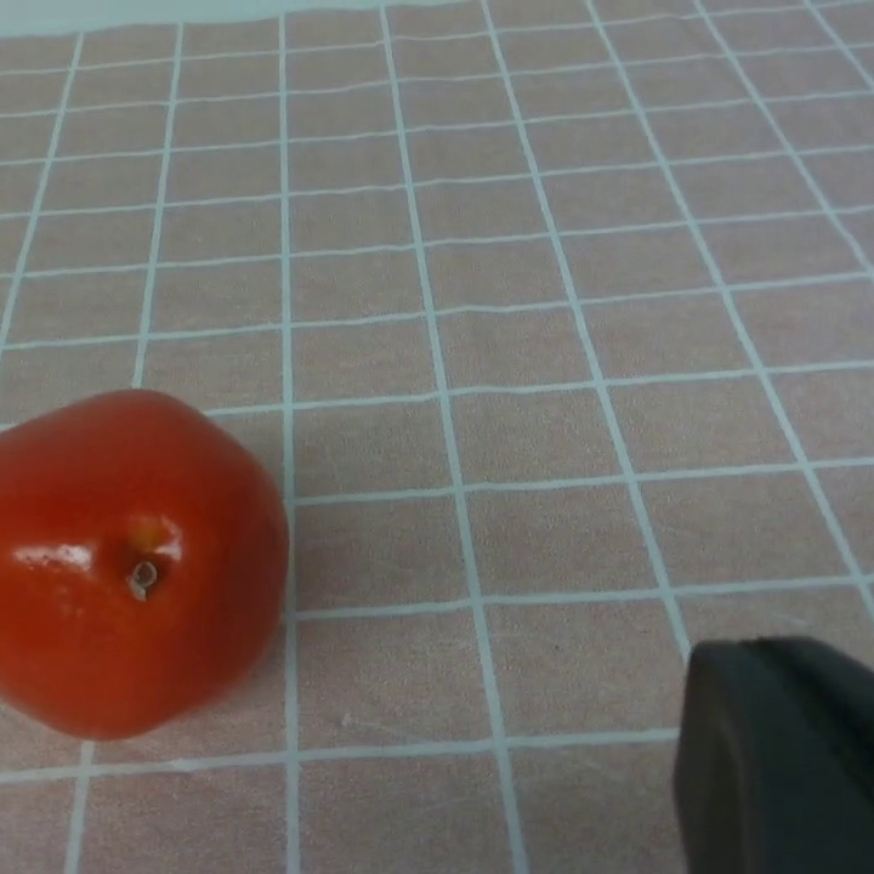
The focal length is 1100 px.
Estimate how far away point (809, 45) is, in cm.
46.5
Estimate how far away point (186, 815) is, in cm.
25.3
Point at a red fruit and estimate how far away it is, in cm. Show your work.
Location: (112, 523)
Opposite edges: (47, 414), (177, 716)
Size in the image = √((177 - 47)² + (716 - 414)²) = 329 px
Physical size ≈ 7.3 cm
Distance = focal length × physical size / size in the image = 1100 × 7.3 / 329 = 24.4 cm
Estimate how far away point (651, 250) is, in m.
0.381
